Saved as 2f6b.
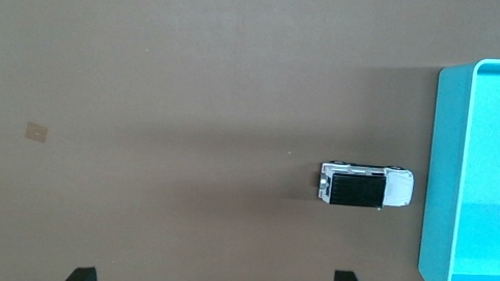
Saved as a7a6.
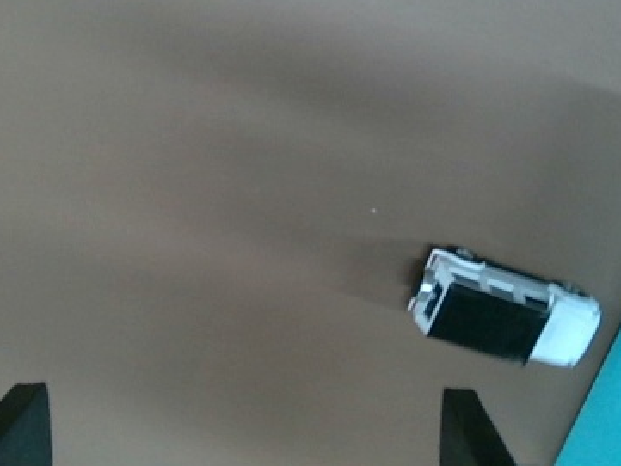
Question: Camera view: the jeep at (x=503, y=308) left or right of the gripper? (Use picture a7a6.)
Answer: right

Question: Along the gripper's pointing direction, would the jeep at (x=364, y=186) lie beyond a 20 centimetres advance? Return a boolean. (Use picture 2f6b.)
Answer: true

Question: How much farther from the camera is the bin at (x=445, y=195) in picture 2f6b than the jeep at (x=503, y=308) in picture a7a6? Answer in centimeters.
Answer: 8 centimetres

